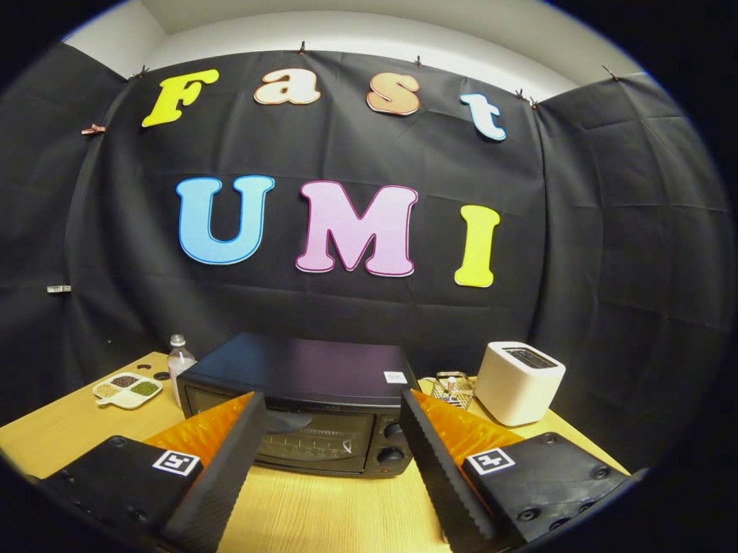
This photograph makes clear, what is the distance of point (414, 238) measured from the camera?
86.4cm

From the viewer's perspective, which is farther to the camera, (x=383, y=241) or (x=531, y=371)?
(x=383, y=241)

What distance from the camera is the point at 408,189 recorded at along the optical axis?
2.794ft

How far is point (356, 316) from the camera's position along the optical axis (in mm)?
844

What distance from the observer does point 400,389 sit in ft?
1.074

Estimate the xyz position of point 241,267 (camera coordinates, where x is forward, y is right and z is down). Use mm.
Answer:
(778, -384, -34)

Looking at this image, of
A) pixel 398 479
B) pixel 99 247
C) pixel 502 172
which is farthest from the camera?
pixel 502 172

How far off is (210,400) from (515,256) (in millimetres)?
1028

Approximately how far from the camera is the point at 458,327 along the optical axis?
903mm

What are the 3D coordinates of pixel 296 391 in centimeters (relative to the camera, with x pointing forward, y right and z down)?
(29.7, -8.3, 15.7)

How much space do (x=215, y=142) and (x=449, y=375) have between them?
3.454ft

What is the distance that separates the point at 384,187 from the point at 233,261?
538 mm

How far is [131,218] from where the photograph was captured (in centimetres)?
64.8

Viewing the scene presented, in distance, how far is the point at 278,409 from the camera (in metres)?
0.276

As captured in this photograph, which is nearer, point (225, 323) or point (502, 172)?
point (225, 323)

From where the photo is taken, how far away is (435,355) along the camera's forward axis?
2.926 ft

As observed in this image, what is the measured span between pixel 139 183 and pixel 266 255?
0.579 metres

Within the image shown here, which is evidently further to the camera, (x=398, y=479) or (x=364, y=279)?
(x=364, y=279)

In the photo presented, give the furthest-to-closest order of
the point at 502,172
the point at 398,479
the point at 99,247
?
the point at 502,172 > the point at 99,247 > the point at 398,479

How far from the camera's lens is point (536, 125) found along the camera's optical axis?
0.933 metres

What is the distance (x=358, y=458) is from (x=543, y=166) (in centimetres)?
130.3

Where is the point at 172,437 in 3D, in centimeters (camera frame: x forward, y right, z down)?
(7.0, -7.5, 7.4)

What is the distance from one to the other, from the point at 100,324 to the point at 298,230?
0.786 metres
